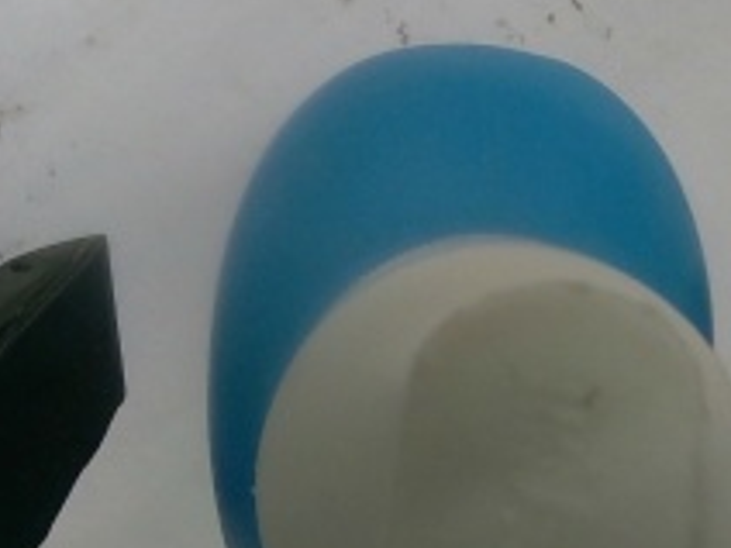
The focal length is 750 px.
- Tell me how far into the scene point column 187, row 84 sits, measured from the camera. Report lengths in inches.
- 9.0 in
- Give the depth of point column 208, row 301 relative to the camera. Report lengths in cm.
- 23.9 cm
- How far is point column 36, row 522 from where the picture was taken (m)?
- 0.079 m
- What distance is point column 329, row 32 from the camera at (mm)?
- 226 mm
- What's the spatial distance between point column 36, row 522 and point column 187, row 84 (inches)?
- 6.8 in
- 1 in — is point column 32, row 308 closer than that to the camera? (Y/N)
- N
